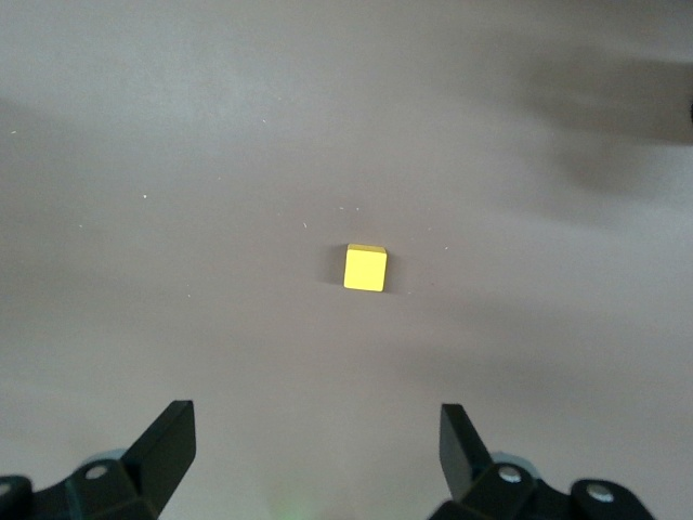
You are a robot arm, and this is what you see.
The TCP reaches the yellow block after a tool-frame translation of 33 mm to the right, 2 mm up and 368 mm forward.
